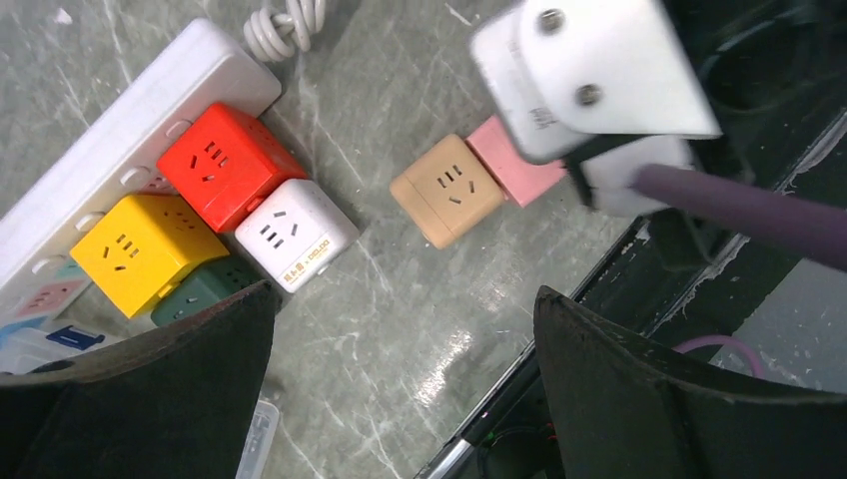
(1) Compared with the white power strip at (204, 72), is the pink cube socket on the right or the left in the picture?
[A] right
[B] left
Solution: A
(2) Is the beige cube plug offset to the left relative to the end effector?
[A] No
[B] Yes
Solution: A
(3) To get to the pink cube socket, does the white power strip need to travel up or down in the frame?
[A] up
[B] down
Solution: B
